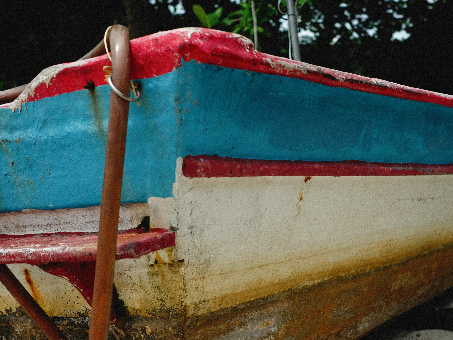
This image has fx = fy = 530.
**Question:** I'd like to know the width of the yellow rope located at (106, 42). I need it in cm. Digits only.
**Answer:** 0.7

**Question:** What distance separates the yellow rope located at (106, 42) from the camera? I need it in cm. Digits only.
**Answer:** 104.2

